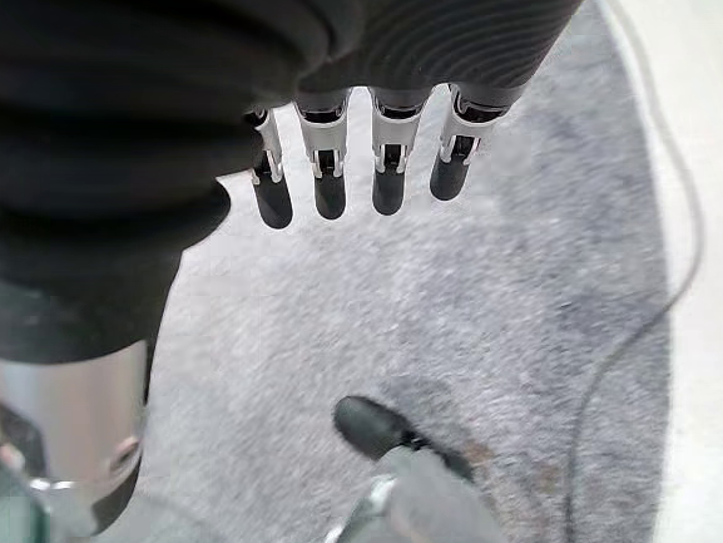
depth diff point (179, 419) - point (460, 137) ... 16.6 inches
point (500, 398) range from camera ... 21.3 inches
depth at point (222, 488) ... 21.3 inches
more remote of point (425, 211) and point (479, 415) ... point (425, 211)
